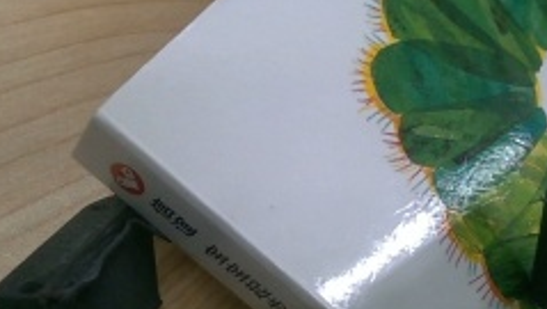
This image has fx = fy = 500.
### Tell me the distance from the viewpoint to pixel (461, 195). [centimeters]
9.2

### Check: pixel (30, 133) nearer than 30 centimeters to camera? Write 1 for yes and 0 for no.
1

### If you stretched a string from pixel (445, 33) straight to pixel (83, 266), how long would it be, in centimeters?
8.1

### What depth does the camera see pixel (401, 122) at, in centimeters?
9.2

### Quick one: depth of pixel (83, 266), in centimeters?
6.6

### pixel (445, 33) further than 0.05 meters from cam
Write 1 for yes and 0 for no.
1

